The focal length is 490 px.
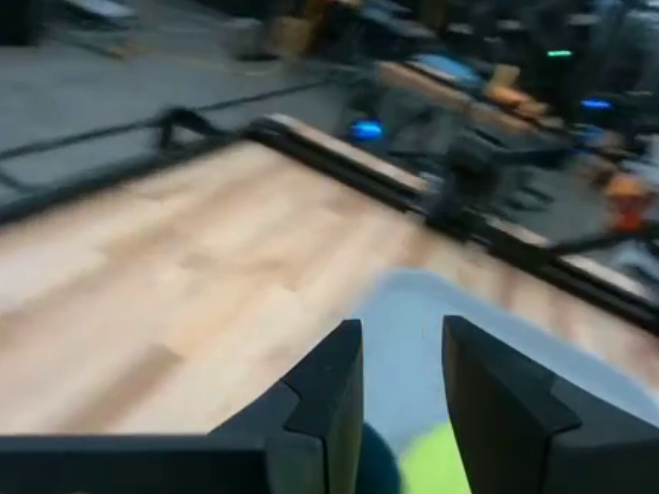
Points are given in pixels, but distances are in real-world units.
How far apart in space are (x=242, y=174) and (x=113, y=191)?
0.195 meters

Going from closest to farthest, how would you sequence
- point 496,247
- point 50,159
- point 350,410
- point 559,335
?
point 350,410
point 559,335
point 496,247
point 50,159

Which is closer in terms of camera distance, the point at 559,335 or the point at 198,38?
the point at 559,335

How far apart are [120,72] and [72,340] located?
334.5 centimetres

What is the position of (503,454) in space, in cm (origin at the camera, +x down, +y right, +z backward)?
(3.1, 2.6, -7.0)

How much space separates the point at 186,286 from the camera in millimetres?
477

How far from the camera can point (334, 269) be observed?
58.8 centimetres

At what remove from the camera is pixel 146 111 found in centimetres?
290.9

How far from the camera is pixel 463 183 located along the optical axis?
0.757 metres

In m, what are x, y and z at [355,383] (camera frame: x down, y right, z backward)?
(0.023, 0.004, -0.081)

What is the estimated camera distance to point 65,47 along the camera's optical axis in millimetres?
3348

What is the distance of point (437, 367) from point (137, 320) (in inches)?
11.45

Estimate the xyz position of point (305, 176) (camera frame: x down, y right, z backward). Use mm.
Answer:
(-114, -37, -793)

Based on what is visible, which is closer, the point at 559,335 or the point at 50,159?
the point at 559,335

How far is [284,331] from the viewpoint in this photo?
0.470m

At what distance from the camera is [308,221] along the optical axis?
0.666m

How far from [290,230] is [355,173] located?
253 millimetres

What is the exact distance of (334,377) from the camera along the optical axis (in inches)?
2.96

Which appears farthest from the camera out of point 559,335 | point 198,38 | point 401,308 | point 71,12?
point 198,38

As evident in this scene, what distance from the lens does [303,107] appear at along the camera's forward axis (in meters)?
3.965

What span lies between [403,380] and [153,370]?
223mm

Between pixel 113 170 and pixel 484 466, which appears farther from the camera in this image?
pixel 113 170

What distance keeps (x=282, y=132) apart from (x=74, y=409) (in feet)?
2.068
